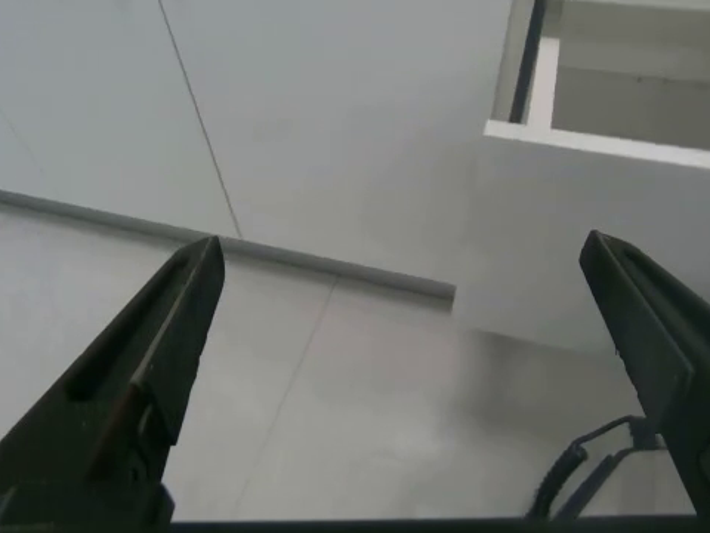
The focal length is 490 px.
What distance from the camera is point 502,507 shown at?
2.185 ft

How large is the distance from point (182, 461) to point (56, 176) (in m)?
0.552

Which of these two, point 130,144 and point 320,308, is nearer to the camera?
point 130,144

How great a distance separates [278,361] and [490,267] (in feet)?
1.718

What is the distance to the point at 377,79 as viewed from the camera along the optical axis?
0.556 metres

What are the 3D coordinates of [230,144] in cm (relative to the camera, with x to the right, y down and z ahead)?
(-17.8, -17.4, 70.0)

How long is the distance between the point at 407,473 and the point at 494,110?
0.508m

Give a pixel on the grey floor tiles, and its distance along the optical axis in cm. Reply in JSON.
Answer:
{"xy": [268, 415], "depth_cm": 77.7}

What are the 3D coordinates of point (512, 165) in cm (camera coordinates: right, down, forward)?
(10.4, -6.8, 32.3)

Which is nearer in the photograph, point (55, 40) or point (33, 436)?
point (33, 436)

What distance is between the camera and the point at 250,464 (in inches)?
28.76

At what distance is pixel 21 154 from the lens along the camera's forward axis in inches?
34.27

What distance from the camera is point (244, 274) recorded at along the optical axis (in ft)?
3.126

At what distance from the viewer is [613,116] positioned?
2.009 feet

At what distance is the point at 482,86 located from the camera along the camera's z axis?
526 millimetres

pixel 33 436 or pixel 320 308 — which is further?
pixel 320 308

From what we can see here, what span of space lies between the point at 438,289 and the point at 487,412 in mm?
230

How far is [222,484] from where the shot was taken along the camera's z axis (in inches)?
28.07
